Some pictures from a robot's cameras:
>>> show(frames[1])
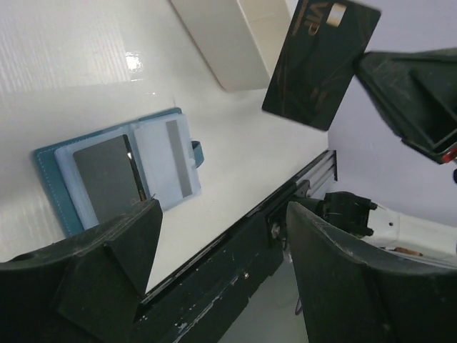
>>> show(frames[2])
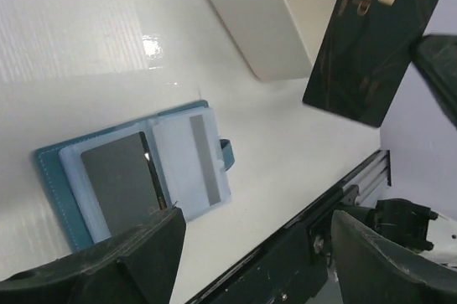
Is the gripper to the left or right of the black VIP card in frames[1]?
Left

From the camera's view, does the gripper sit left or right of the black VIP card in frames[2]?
Left

